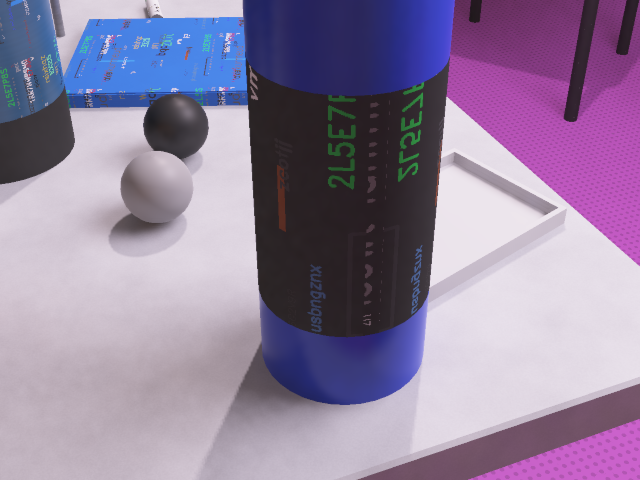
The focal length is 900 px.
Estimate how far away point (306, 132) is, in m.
0.317
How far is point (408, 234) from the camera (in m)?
0.350
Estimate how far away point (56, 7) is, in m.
0.696
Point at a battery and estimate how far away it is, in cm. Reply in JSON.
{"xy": [153, 9], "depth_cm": 72.8}
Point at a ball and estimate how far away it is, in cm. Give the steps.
Position in the image: (156, 187)
Endpoints: (131, 161), (182, 212)
Span in pixels = √((182 - 131)² + (212 - 161)²) = 72 px
Real span ≈ 3.8 cm
Distance = focal length × real span / span in pixels = 900 × 3.8 / 72 = 47.5 cm
